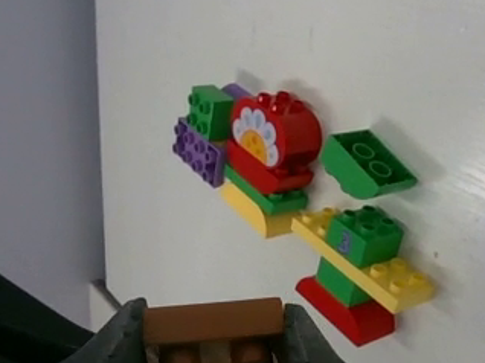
- From the viewpoint of someone looking back toward the camera, is the green brick at x=360, y=234 on their left or right?
= left
- Shove the green brick at x=360, y=234 toward the purple plastic brick at x=202, y=154: does it go left or right in this picture?
= left
- If the green lego at x=365, y=167 and the purple plastic brick at x=202, y=154 traded places in a tray, with the purple plastic brick at x=202, y=154 moving to where the green lego at x=365, y=167 is, which way in the image would the purple plastic brick at x=202, y=154 move, right or left?
= right
